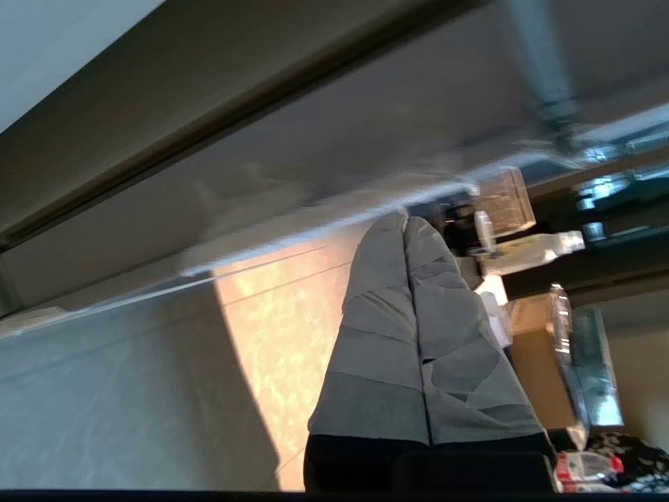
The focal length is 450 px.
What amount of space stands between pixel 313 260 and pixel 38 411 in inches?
45.20

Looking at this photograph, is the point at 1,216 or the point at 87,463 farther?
the point at 87,463

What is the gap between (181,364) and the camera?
1.343 m

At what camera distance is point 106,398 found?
114.9 centimetres

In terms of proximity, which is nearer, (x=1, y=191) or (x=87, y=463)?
(x=1, y=191)

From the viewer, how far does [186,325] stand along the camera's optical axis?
139.5cm

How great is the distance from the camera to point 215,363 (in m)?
1.435

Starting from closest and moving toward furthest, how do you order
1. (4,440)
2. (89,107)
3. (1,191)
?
(89,107)
(1,191)
(4,440)

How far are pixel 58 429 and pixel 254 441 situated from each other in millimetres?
585

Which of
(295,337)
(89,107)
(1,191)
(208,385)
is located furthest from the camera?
(295,337)

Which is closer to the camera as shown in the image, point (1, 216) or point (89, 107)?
point (89, 107)

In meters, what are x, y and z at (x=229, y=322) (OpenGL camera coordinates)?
(-0.344, -0.238, -1.528)

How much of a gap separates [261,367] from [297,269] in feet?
1.507

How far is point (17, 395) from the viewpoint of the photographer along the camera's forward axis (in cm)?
101.0

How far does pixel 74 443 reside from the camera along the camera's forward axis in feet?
3.495

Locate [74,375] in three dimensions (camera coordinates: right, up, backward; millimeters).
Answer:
(-614, -297, -1110)

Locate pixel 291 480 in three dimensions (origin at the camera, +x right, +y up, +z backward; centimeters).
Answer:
(-14.2, -77.7, -153.1)

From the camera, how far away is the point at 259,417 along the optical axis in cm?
150.8

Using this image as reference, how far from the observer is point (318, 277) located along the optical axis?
1996mm

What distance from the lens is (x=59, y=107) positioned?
7.77 inches

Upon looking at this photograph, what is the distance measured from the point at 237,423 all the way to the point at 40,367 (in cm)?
59.0

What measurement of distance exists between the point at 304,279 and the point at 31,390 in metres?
1.053

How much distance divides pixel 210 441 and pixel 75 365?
44.0 centimetres
